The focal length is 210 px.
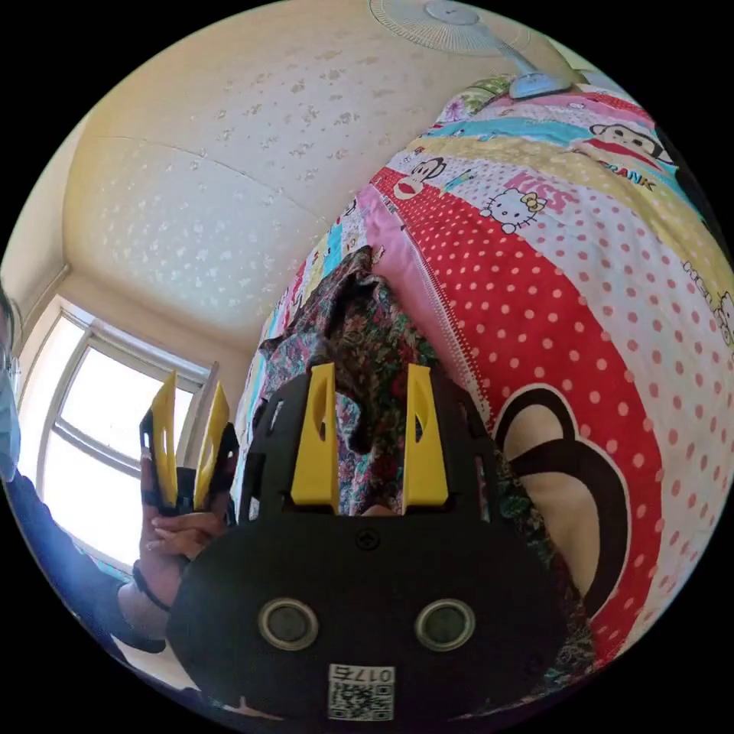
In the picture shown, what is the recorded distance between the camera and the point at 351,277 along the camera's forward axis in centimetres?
30.7

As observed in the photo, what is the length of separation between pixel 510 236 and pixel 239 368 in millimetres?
1687

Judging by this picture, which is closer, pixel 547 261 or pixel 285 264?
pixel 547 261

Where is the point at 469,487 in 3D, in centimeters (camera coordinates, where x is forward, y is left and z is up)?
(6.1, -3.3, -3.7)

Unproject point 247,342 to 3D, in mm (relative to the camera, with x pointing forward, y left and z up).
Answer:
(1436, 906, 244)

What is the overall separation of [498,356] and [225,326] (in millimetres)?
1642

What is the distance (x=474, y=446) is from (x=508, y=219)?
0.717 ft

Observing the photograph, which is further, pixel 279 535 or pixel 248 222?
pixel 248 222

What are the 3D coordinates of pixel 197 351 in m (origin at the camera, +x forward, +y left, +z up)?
(1.244, 1.229, 0.170)

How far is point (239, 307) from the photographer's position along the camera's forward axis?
118.6 centimetres

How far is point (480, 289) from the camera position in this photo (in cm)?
15.7

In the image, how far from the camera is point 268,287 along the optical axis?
1101 millimetres

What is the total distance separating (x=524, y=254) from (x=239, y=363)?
1707 mm

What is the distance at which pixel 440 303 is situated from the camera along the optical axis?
19.1cm

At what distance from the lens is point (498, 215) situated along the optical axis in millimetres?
161

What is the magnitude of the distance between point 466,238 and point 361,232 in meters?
0.422

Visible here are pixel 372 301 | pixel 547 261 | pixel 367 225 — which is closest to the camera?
pixel 547 261

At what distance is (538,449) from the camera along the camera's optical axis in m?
0.090

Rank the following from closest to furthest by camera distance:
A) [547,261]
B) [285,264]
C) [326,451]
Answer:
[326,451] < [547,261] < [285,264]

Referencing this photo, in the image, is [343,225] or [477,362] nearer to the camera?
[477,362]

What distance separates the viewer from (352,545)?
0.043 meters

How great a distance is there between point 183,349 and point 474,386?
5.715 feet

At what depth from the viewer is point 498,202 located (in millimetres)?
165
